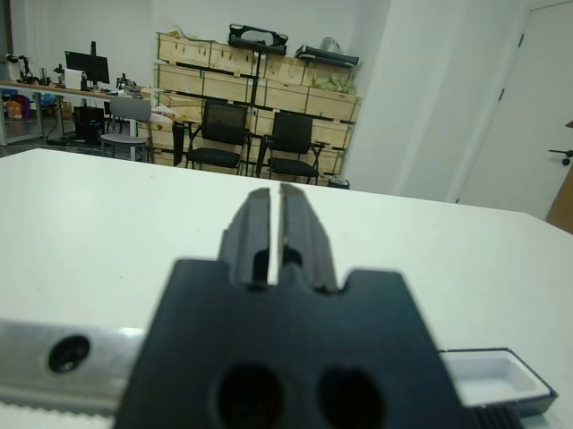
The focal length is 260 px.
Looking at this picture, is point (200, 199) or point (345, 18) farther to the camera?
point (345, 18)

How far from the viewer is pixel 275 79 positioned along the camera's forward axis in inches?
110.13

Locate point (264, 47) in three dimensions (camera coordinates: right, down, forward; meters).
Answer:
(-0.061, -1.700, 2.664)

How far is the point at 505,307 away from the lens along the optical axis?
1.057ft

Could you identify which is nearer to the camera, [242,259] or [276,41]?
[242,259]

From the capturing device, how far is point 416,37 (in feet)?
7.450

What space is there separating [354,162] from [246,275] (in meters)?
2.933

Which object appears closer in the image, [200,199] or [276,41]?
[200,199]

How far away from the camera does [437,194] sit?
8.648ft

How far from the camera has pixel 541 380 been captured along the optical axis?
0.193m

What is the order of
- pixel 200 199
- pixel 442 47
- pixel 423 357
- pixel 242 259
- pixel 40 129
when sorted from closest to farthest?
pixel 423 357
pixel 242 259
pixel 200 199
pixel 442 47
pixel 40 129

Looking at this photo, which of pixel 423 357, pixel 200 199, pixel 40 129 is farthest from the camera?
pixel 40 129

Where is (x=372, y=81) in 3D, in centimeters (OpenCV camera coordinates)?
(95.3, -125.3, 246.0)

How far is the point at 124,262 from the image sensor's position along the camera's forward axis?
28.6 centimetres

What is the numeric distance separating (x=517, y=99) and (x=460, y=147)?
20.85 inches

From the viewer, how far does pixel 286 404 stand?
0.041 metres

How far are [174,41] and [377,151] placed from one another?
2380 mm

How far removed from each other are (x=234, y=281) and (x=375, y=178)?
297.6 cm

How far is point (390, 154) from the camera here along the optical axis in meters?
2.669

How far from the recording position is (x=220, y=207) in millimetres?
472

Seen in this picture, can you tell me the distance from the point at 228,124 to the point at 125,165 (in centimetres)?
221.4

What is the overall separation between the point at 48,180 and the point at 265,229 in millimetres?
537

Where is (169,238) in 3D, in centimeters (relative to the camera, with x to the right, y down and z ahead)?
(-13.4, 3.0, 35.0)
